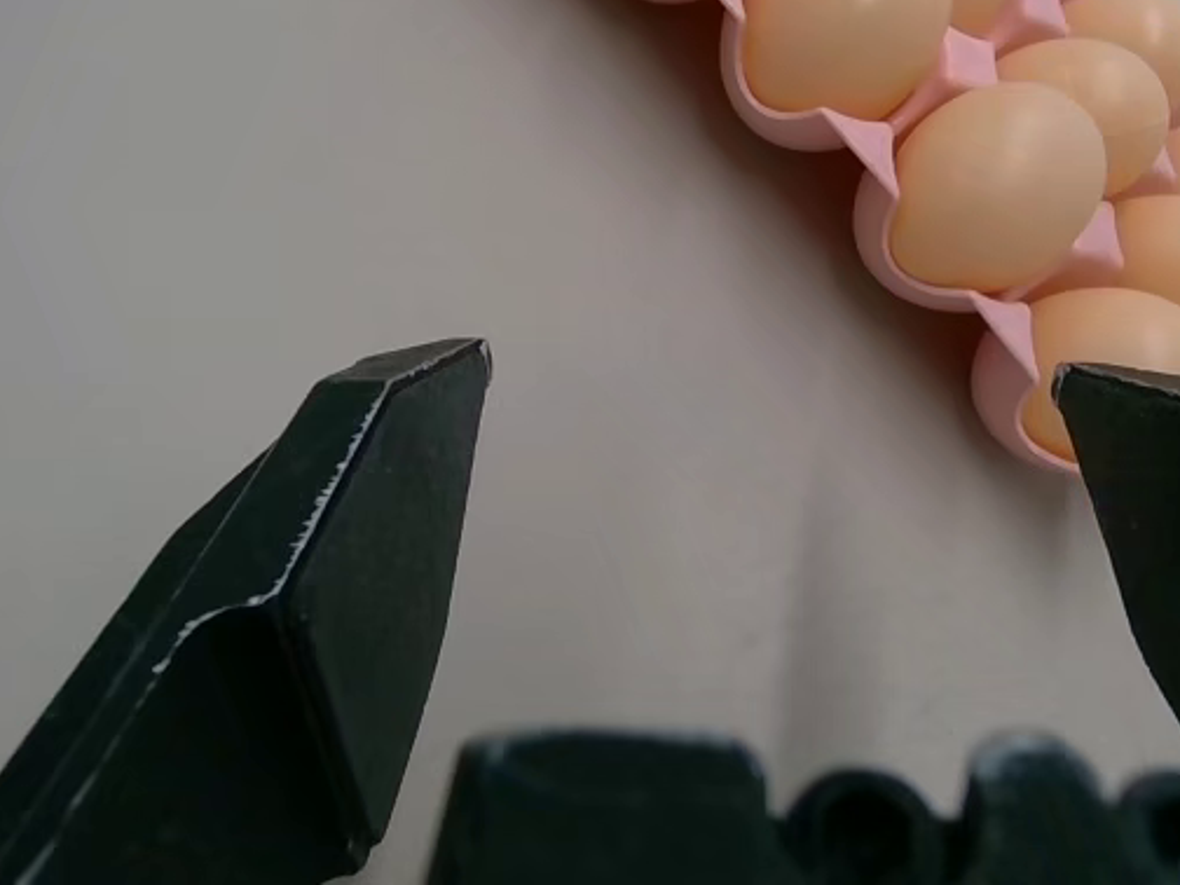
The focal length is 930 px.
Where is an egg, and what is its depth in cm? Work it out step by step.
Pixel: (1000, 172)
Edge pixels: (989, 292), (1008, 84)
Apparent size = sqrt((1008 - 989)**2 + (292 - 84)**2) = 209 px
Physical size ~ 4.2 cm
Depth = focal length * physical size / apparent size = 930 * 4.2 / 209 = 18.7 cm
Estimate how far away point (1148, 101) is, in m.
0.207
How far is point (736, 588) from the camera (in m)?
0.156
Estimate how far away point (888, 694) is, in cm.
16.1
